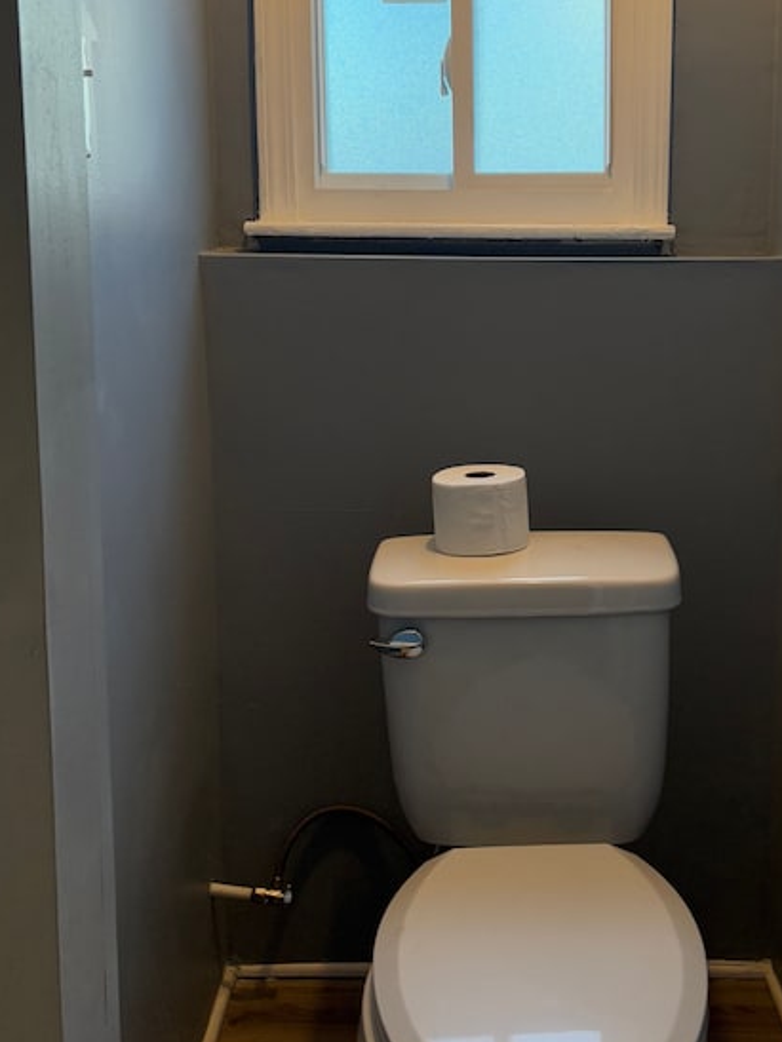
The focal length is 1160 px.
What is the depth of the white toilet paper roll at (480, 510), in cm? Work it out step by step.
Edge pixels: (432, 510), (528, 510)
Actual size: about 12.9 cm
Apparent size = 528 - 432 = 96 px
Depth = focal length * actual size / apparent size = 1160 * 12.9 / 96 = 155.9 cm
